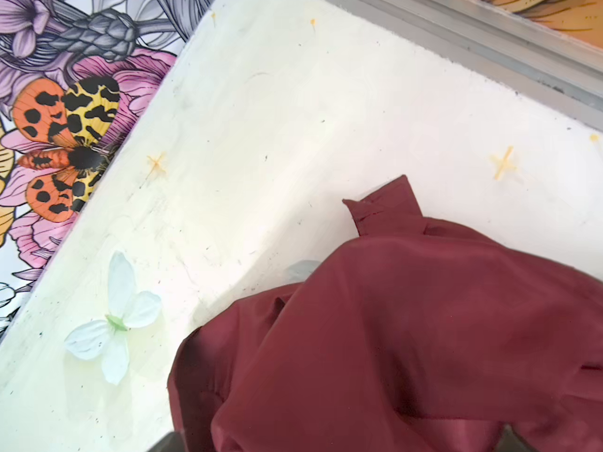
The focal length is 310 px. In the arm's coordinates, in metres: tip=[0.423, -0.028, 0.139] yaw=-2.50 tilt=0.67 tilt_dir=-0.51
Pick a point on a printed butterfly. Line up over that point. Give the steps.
Printed butterfly: at (60, 118)
Where the gripper would land: (393, 372)
Gap right in the picture ≈ -0.303 m
Gap up in the picture ≈ 0.209 m
Picture right, in the arm's axes = (cos(yaw), sin(yaw)) = (cos(-2.50), sin(-2.50)) = (-0.801, -0.598)
Picture up, in the arm's axes = (-sin(yaw), cos(yaw)) = (0.598, -0.801)
Move = gap right × picture right + gap up × picture up = -0.303 × (-0.801, -0.598) + 0.209 × (0.598, -0.801) = (0.368, 0.014) m
Target = tip + move = (0.423, -0.028) + (0.368, 0.014) = (0.791, -0.014) m
Distance to move = √(0.368² + 0.014²) = 0.368 m
Lined up before moving (within 0.02 m)? 0.368 ≥ 0.02, so no
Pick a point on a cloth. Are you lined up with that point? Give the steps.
Cloth: at (515, 327)
Where the gripper would land: (393, 372)
Gap right in the picture ≈ 0.061 m
Gap up in the picture ≈ 0.032 m
Picture right, in the arm's axes = (cos(yaw), sin(yaw)) = (cos(-2.50), sin(-2.50)) = (-0.801, -0.598)
Picture up, in the arm's axes = (-sin(yaw), cos(yaw)) = (0.598, -0.801)
Move = gap right × picture right + gap up × picture up = 0.061 × (-0.801, -0.598) + 0.032 × (0.598, -0.801) = (-0.030, -0.062) m
Target = tip + move = (0.423, -0.028) + (-0.030, -0.062) = (0.393, -0.090) m
Distance to move = √((-0.030)² + (-0.062)²) = 0.069 m
Lined up (within 0.02 m)? 0.069 ≥ 0.02, so no
